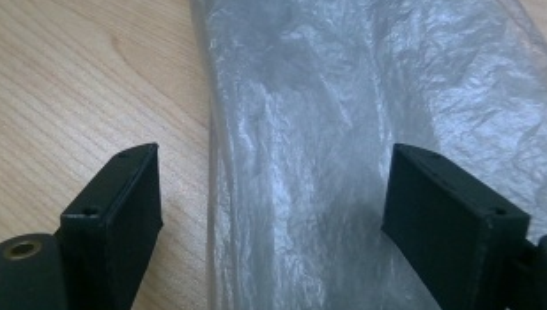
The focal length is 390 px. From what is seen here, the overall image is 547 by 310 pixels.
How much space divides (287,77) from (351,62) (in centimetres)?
2.0

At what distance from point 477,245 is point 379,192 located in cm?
3.1

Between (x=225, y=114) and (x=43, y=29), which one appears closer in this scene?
(x=225, y=114)

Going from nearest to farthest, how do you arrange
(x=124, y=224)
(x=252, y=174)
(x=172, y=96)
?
(x=124, y=224) → (x=252, y=174) → (x=172, y=96)

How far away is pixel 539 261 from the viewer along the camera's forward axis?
0.211 feet

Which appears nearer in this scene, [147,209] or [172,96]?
[147,209]

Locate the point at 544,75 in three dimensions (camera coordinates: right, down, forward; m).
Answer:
(0.090, -0.027, 0.134)

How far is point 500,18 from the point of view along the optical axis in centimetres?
14.0

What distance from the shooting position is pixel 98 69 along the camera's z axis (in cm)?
12.8

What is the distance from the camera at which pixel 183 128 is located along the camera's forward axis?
12.1cm

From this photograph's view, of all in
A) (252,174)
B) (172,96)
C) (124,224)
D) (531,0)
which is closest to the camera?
(124,224)

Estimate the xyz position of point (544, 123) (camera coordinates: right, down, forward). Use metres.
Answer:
(0.084, -0.010, 0.127)

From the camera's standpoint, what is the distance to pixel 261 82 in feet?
0.342

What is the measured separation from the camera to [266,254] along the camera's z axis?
0.293 feet

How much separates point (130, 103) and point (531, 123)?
128mm

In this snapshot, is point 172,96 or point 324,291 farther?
point 172,96

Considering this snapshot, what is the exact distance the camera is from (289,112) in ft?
0.330

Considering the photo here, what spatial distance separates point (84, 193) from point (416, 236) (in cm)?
6.6

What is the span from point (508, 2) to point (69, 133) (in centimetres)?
16.1

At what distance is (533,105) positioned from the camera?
129mm

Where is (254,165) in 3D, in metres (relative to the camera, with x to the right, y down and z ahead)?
(-0.005, 0.003, 0.094)

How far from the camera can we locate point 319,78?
4.25 inches

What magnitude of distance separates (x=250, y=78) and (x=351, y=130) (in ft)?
0.099
